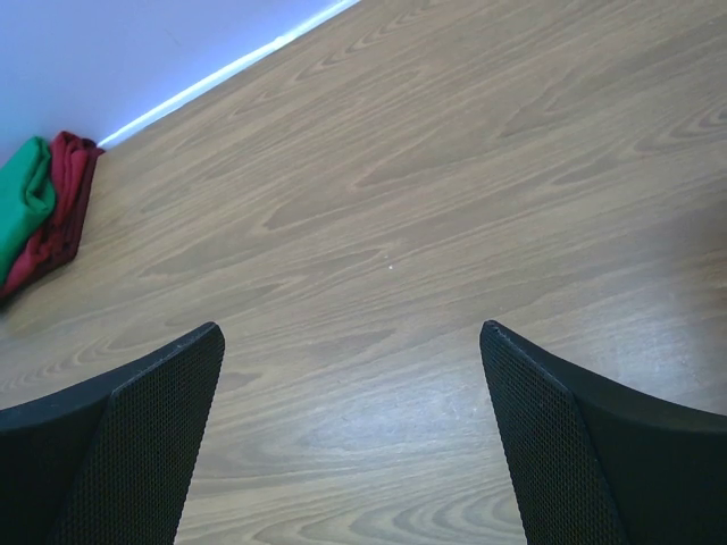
Measured in 3D, the distance from point [551, 403] to point [641, 372] is 22.3 centimeters.
From the viewpoint of this photo, point [175, 397] is 11.3 centimeters away.
Relative to the camera, point [641, 372] is deeper than point [551, 403] by 17.8 centimeters.
Point [381, 133] sits 42.3 centimeters from the camera.
The actual distance between point [542, 265] and point [175, 397] is close to 27.1 centimeters.
The camera sees point [542, 265] at a depth of 31.7 centimeters.
